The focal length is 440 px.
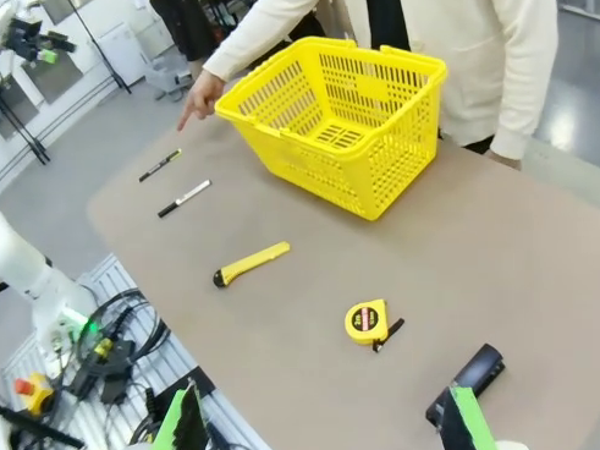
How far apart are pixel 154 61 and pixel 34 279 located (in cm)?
334.8

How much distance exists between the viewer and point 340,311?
647 mm

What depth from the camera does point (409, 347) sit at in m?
0.57

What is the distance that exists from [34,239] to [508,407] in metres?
3.33

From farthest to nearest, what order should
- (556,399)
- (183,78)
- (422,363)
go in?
(183,78)
(422,363)
(556,399)

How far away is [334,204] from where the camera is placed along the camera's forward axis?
0.79 m

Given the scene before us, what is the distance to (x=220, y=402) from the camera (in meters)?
0.77

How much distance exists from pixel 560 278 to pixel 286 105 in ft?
1.97

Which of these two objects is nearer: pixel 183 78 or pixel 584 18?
pixel 584 18

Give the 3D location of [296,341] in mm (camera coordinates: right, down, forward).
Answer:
(-6, 171, 638)

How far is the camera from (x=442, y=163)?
2.517 feet

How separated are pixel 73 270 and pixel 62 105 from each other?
2.25 m

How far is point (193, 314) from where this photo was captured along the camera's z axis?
29.05 inches

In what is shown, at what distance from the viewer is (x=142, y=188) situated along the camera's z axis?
1053 mm

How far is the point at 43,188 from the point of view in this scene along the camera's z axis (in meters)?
3.40

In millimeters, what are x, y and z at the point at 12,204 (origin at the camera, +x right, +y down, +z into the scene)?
(-2620, -235, 3469)

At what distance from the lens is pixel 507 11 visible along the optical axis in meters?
0.60

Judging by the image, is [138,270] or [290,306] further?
[138,270]

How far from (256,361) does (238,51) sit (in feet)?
2.25

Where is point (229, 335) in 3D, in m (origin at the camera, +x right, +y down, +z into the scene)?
(-0.114, 0.174, 0.685)

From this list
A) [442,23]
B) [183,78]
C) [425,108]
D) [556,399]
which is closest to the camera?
[556,399]

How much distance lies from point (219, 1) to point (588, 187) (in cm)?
246.2
